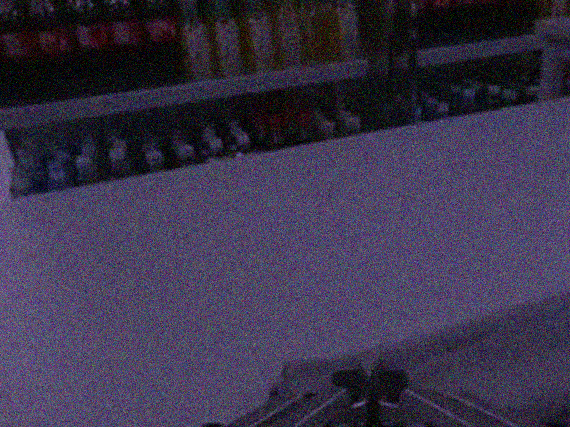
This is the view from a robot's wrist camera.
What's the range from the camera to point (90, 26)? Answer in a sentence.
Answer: The depth is 115.6 cm.
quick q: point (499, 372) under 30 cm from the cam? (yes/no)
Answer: yes
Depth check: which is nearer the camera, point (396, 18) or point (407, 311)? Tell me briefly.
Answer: Point (407, 311), I think.
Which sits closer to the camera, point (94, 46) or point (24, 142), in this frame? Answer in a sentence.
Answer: That would be point (94, 46).
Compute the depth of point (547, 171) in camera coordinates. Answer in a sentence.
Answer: The depth is 42.4 cm.
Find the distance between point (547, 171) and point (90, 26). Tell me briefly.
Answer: Best guess: 102.1 cm.
